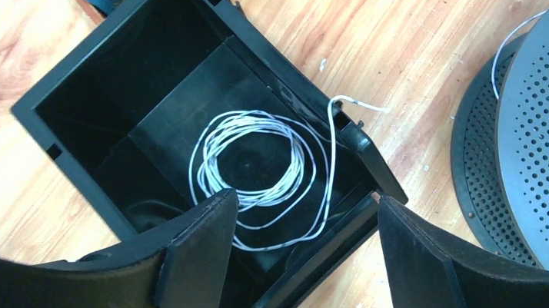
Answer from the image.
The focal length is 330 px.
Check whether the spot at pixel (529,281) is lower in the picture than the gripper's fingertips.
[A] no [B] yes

[B] yes

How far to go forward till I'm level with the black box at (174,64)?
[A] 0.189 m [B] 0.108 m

[B] 0.108 m

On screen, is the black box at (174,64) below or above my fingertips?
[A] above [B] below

[A] above

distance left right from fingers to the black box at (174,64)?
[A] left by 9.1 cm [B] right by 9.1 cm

[A] left by 9.1 cm

